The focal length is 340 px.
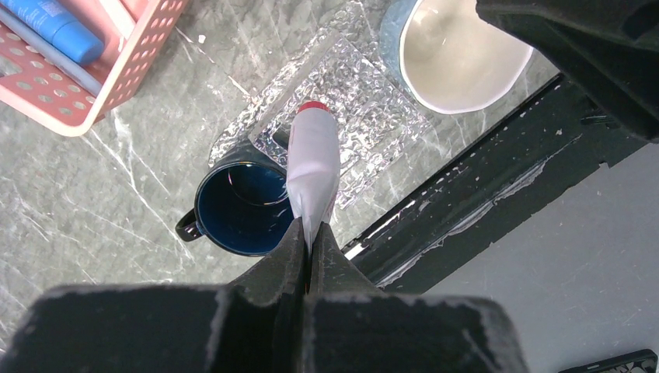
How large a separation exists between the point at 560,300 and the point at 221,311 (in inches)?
21.84

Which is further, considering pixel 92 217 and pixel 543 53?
pixel 92 217

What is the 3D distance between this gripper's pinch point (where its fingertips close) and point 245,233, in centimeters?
17.9

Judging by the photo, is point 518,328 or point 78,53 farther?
point 518,328

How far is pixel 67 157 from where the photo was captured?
339mm

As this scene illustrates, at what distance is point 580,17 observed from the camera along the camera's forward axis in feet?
0.292

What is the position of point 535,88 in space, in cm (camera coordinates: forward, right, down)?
(32.6, 20.2, -9.8)

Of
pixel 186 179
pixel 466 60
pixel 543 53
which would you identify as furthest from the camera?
pixel 186 179

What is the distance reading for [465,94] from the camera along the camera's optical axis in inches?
8.91

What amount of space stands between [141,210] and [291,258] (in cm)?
33.6

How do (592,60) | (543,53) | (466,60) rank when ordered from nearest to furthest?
(592,60), (543,53), (466,60)

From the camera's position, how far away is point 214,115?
1.070 feet

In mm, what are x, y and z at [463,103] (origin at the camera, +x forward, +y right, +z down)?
(219, 88, -56)

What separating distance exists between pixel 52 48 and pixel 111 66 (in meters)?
0.041

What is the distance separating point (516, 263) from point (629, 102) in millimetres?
361

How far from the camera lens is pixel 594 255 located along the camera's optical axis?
42.2cm

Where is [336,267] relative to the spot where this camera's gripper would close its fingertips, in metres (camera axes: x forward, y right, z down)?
(-0.059, 0.008, 0.004)

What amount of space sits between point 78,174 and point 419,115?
35.7cm

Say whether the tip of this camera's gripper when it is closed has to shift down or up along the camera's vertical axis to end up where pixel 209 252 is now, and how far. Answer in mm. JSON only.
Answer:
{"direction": "down", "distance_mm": 59}

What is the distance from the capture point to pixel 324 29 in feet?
0.970

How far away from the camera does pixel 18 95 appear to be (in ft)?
0.759

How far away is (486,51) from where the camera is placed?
0.239 meters

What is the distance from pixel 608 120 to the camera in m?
0.337

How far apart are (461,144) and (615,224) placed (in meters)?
0.232

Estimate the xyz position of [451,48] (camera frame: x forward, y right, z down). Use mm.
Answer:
(285, 105, -120)

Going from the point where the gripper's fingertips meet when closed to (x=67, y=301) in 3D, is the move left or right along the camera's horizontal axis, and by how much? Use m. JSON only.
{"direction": "left", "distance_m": 0.020}

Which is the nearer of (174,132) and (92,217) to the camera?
(174,132)
